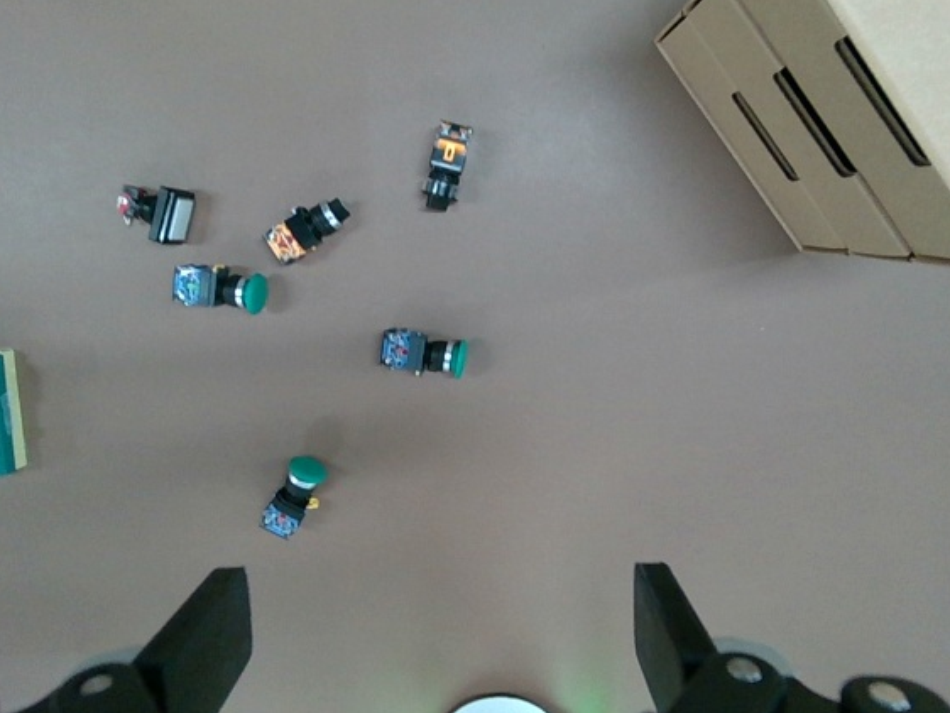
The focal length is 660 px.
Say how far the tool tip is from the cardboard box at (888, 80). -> 36.4cm.
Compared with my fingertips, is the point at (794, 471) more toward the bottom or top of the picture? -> Top.
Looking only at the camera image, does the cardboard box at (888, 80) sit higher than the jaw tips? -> Yes.
